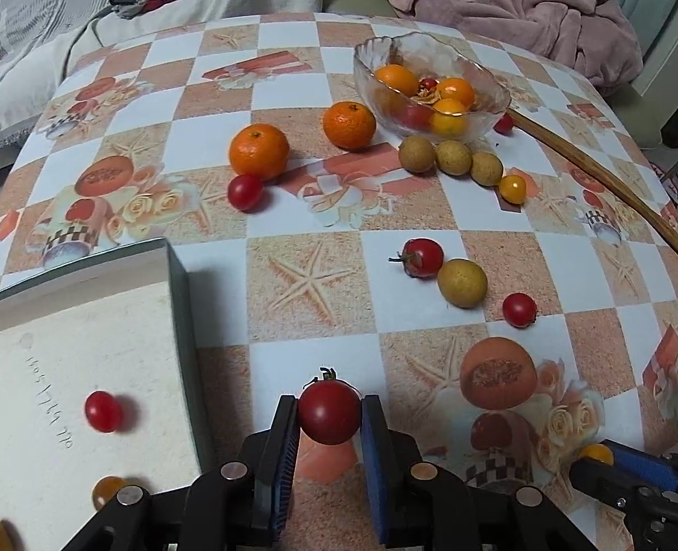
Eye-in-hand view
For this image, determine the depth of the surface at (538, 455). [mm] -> 149
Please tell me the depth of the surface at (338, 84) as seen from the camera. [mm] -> 278
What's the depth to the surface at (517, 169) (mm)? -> 253
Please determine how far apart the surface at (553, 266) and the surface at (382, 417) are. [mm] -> 184
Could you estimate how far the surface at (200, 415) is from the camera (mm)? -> 132
